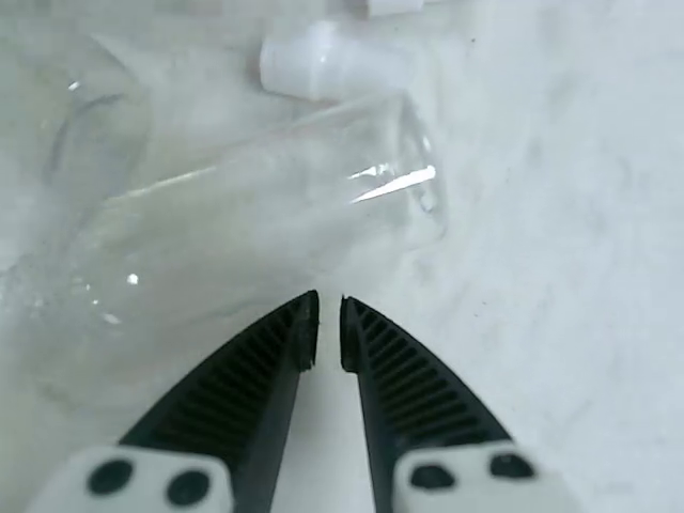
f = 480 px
I need the actual distance from the spot at column 84, row 83 to the bottle at column 267, row 214, not the on-screen one. Use cm. Number only. Answer: 7.5
Range to the bottle at column 267, row 214 in cm? Number only. Answer: 14.6
The spot at column 207, row 267 and the spot at column 555, row 33: distance in cm? Number only. Answer: 13.3
How far is the spot at column 574, row 201 from me, looking through this camera in cm? Number only. Answer: 14.7
